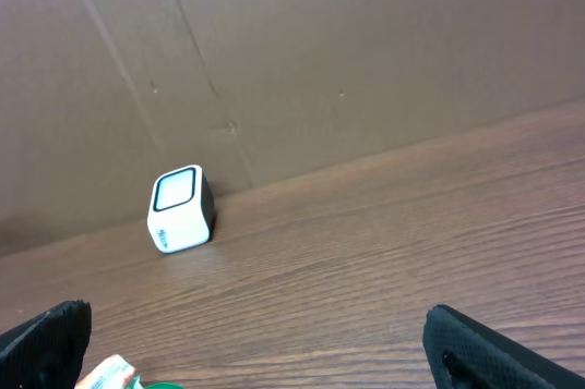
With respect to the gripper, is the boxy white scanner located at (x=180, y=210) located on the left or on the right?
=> Left
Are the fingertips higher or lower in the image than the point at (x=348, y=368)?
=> Higher
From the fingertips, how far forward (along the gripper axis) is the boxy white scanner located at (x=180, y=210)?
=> Approximately 392 mm
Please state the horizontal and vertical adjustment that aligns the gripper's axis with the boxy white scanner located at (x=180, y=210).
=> Left 115 mm and down 172 mm
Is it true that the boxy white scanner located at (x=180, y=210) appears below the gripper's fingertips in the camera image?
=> No
